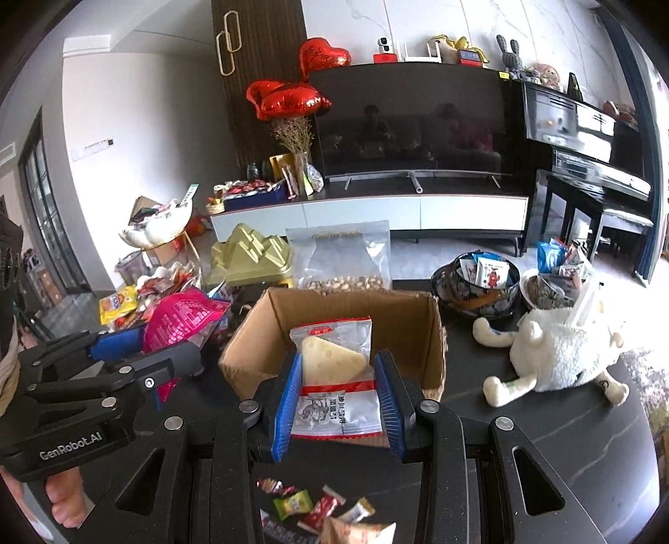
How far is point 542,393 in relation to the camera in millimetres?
295

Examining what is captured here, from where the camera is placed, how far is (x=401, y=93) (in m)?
1.153

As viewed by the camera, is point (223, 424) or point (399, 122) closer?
point (223, 424)

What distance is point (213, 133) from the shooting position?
9.025ft

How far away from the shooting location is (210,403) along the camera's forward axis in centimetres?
38.1

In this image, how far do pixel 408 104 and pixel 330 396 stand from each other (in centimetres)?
161.5

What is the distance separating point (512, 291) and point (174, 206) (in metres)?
0.760

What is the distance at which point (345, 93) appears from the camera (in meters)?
1.200

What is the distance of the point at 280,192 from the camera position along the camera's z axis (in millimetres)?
1416

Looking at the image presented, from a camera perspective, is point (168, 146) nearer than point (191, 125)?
Yes

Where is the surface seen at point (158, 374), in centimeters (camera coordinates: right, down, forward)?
(-8.8, 4.2, 9.9)

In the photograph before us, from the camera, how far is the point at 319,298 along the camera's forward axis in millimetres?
355

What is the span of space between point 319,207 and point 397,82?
90.3 cm

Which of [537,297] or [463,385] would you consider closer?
[463,385]

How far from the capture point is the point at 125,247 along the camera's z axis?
5.698 ft

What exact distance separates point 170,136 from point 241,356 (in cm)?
303.8

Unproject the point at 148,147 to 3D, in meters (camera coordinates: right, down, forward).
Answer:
(-1.923, -1.423, 1.782)

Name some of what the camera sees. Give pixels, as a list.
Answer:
- clear packet (337, 377)
